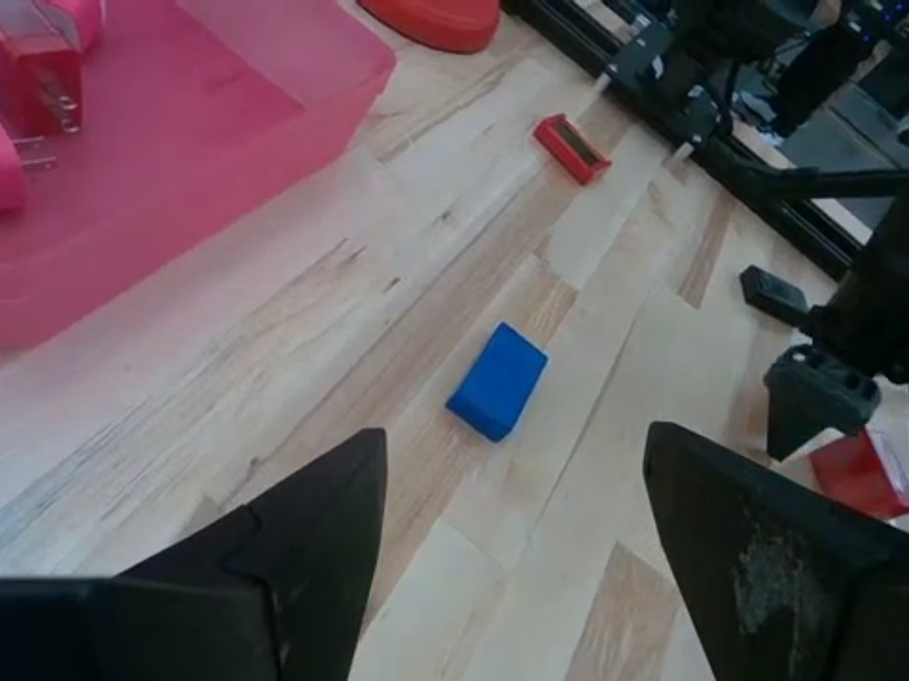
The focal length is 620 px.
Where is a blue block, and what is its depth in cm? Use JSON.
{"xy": [487, 403], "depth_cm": 32.0}
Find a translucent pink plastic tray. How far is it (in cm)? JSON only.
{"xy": [233, 84], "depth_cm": 38.1}
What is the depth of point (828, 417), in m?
0.342
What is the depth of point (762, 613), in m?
0.072
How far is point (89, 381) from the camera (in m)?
0.251
